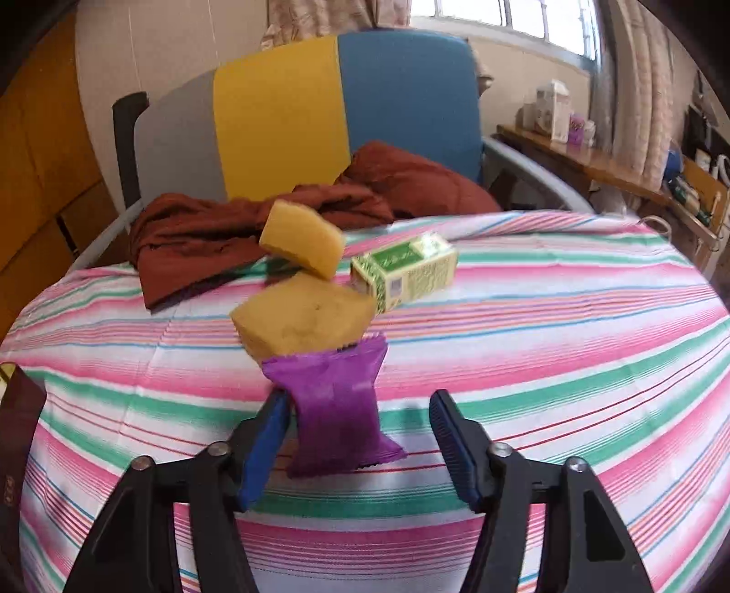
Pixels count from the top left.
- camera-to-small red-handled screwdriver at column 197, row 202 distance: Not visible.
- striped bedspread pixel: column 525, row 319
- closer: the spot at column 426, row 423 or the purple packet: The purple packet.
